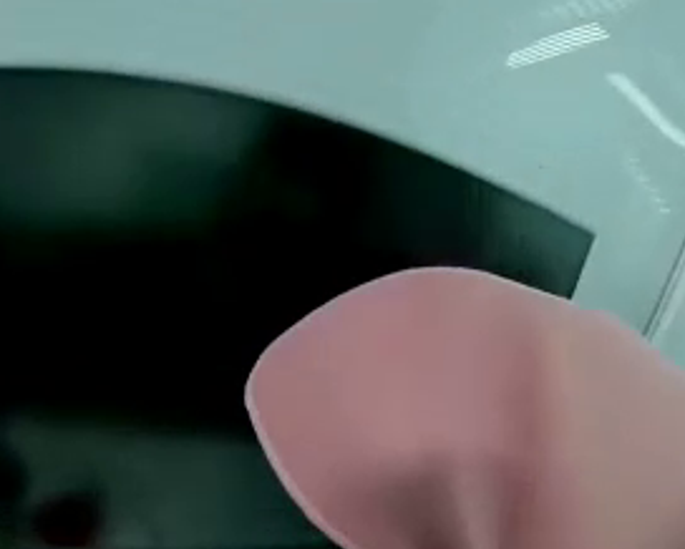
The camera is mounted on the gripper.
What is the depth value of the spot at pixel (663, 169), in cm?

52 centimeters

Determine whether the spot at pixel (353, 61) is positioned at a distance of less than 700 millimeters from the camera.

yes

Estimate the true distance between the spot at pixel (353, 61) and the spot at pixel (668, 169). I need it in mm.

534 millimeters

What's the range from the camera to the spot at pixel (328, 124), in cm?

25 centimeters

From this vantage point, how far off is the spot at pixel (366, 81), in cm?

42 centimeters

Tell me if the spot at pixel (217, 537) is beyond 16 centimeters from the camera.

yes

